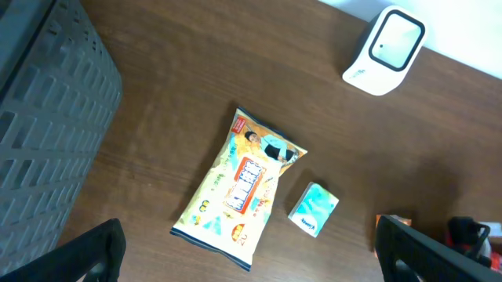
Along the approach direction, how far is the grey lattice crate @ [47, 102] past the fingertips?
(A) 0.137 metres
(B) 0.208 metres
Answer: A
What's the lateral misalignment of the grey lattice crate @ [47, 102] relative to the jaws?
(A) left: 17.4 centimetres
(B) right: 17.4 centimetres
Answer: A
